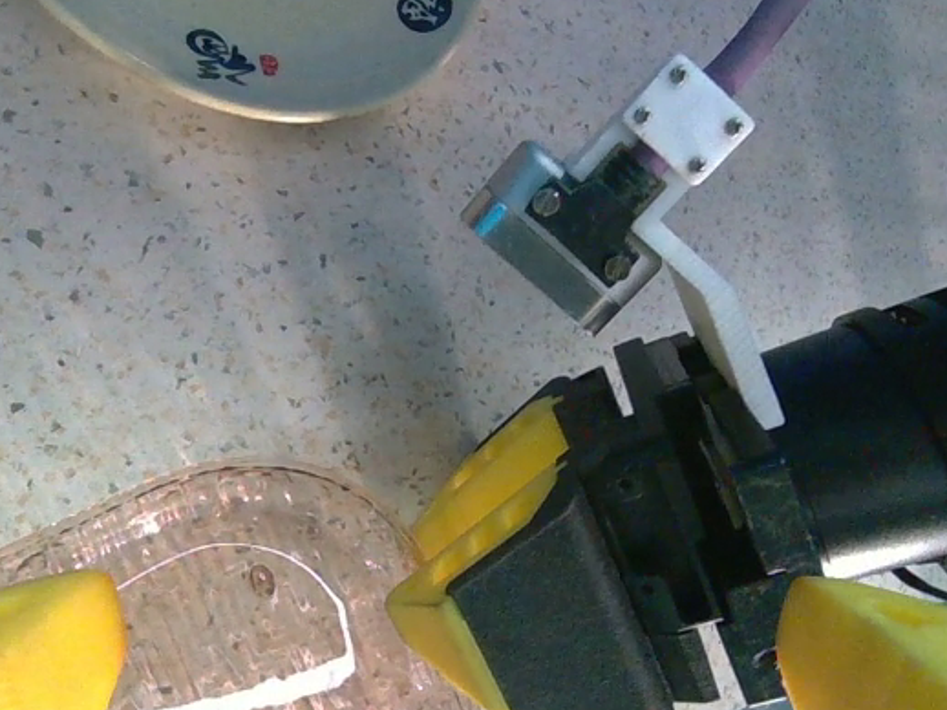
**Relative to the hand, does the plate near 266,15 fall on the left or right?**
left

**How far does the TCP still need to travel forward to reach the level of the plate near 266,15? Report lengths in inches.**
5.9

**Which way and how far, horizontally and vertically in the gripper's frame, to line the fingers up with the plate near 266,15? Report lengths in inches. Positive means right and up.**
(-2.1, 2.6)

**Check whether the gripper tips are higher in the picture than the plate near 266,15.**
no

